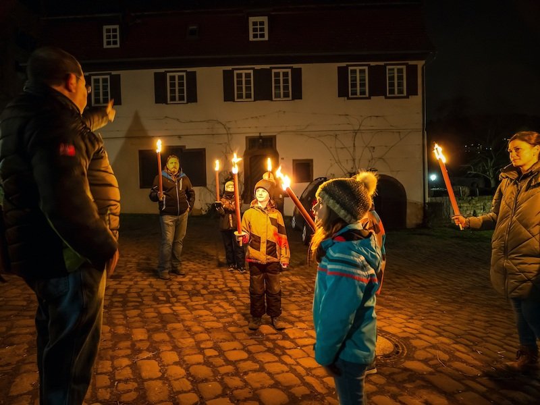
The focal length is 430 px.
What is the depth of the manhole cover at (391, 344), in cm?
448.8
